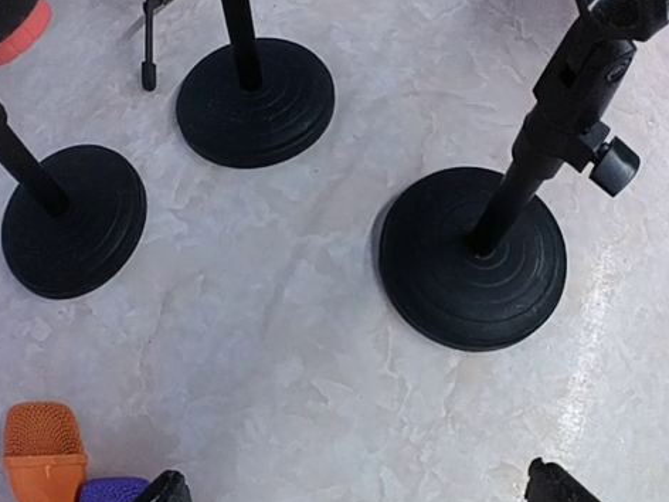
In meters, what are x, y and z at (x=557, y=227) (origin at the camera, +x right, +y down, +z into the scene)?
(0.138, -0.014, 0.290)

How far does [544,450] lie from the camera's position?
0.247 m

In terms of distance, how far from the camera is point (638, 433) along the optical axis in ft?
0.808

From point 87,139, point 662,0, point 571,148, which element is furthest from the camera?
point 87,139

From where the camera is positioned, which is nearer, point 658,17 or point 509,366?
point 658,17

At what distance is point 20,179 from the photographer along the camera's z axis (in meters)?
0.245

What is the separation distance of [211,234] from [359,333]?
0.109m

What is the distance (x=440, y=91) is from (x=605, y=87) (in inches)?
9.04

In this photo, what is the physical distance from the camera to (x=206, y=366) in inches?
10.64

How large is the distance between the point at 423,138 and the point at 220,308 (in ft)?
0.568

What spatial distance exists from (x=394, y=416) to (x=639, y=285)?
0.181 metres

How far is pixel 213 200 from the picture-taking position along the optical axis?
31.3 cm

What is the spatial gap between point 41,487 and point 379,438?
0.179m

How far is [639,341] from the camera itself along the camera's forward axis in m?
0.270

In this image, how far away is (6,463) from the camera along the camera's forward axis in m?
0.203

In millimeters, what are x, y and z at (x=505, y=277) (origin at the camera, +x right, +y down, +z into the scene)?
(97, 15, 274)

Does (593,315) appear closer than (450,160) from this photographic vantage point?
Yes

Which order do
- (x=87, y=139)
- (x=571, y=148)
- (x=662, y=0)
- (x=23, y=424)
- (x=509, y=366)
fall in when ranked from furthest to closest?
(x=87, y=139), (x=509, y=366), (x=23, y=424), (x=571, y=148), (x=662, y=0)

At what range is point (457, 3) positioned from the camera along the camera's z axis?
39.2cm

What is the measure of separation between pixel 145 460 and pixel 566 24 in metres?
0.465

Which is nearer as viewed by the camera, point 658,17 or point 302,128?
point 658,17

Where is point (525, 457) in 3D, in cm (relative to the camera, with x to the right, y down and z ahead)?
(10.4, 11.4, 24.6)

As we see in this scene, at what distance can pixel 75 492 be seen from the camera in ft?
0.699
